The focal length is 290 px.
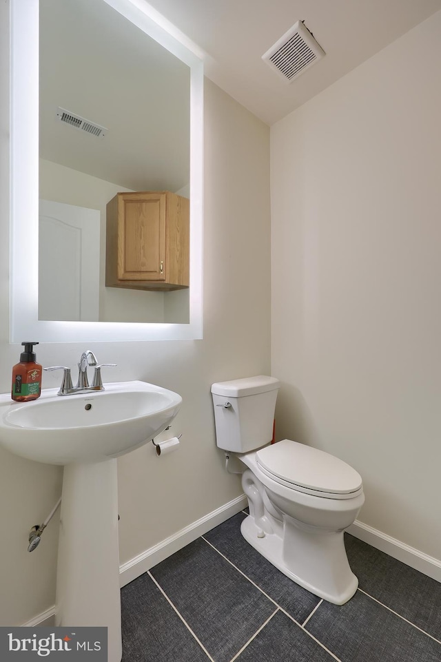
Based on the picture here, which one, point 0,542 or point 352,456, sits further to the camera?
point 352,456

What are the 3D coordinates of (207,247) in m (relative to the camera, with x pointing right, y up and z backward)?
(-0.07, 0.44, -1.54)

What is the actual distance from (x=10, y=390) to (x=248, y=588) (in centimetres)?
120

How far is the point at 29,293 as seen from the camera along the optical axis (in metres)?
1.01

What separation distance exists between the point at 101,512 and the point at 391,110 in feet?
6.75

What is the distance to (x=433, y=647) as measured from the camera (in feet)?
3.16

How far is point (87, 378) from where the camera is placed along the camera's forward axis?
3.50ft

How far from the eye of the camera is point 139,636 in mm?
1006

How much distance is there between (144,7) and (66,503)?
1.96 m

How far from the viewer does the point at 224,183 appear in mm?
1631

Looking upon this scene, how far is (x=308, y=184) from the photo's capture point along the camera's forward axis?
5.62ft

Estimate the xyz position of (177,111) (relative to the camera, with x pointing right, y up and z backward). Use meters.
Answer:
(-0.21, 1.09, -1.44)

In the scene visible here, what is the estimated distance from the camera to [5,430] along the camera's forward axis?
27.5 inches

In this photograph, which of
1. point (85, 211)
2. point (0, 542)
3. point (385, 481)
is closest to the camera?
point (0, 542)

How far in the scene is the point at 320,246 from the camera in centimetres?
166

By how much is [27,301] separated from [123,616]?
1.21 metres

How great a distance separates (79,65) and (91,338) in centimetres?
109

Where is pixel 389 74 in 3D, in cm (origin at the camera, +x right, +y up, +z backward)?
(81, 123, -138)

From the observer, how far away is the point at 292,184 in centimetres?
179

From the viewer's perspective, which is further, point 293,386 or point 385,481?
point 293,386

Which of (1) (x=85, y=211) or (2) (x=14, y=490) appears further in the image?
(1) (x=85, y=211)

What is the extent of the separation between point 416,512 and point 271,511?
0.65 meters

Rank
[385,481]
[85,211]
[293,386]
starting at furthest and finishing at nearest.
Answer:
[293,386]
[385,481]
[85,211]
